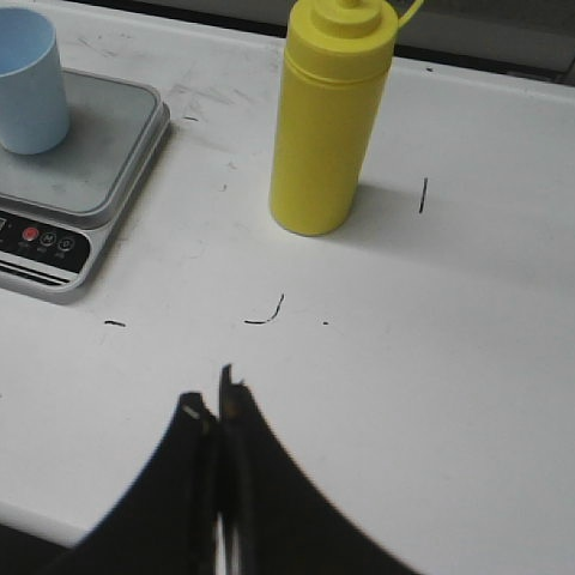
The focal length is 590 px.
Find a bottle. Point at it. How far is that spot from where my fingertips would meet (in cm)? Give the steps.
Where the fingertips would meet: pixel (221, 435), depth ≈ 11.7 cm
Bottle: pixel (326, 117), depth ≈ 35.2 cm
Forward = object depth − fingertip depth = 35.2 − 11.7 = 23.5 cm
Right of the fingertips ≈ 6.9 cm
Down from the fingertips ≈ -12.5 cm
Total distance = √(forward² + right² + down²) = √(23.5² + 6.9² + (-12.5)²) = 27.5 cm
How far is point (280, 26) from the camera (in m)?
0.592
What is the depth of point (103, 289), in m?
0.433
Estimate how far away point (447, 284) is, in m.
0.429
